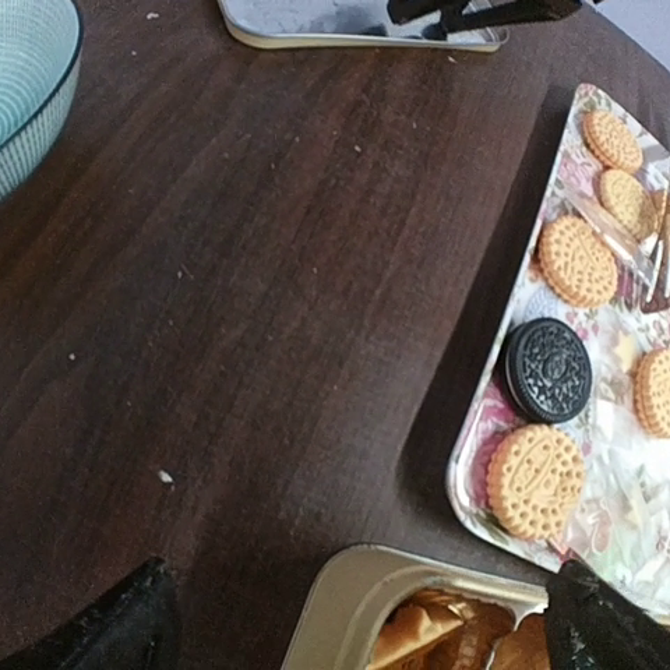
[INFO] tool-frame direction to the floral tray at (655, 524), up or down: down
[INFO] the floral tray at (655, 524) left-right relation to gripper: right
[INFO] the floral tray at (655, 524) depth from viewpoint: 0.20 meters
